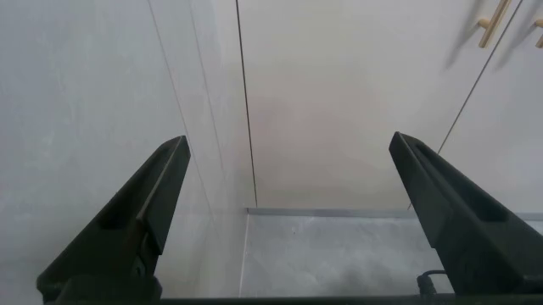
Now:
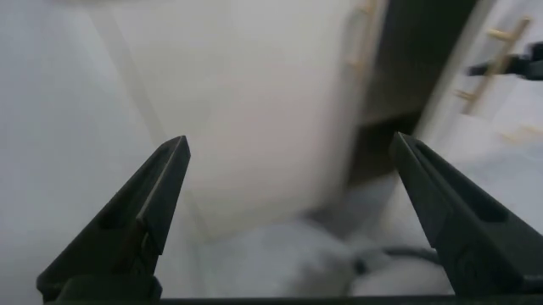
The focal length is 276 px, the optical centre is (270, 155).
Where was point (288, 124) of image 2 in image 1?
[379, 85]
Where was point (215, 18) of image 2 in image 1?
out of view
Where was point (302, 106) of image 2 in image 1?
[402, 65]
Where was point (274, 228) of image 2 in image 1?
[326, 222]
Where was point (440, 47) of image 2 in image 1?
out of view
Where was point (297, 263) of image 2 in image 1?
[343, 266]
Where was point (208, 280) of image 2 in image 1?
[245, 252]
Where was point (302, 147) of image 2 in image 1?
[387, 123]
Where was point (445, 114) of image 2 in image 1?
out of view
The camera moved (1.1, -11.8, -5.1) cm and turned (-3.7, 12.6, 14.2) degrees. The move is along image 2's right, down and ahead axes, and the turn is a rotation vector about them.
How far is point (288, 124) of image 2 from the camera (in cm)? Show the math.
In image 1: (379, 85)
Lens distortion: small
Corrected for the turn = (379, 85) rotated by (3.7, -12.6, -14.2) degrees = (294, 53)
Disparity in y = 53 - 124 = -71 px
Pixels from centre = 53 - 155 = -102 px
Depth = (focal length * move down - pixels from centre * move ahead) / disparity = (276 * (-11.8) - (-102) * (-5.1)) / (-71) = (-3256.8 - 520.2) / (-71) = -3777 / (-71) = 53.2 cm
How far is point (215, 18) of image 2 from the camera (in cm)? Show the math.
In image 1: out of view, so can't triangulate
Depth by eye ~ 35.0 cm
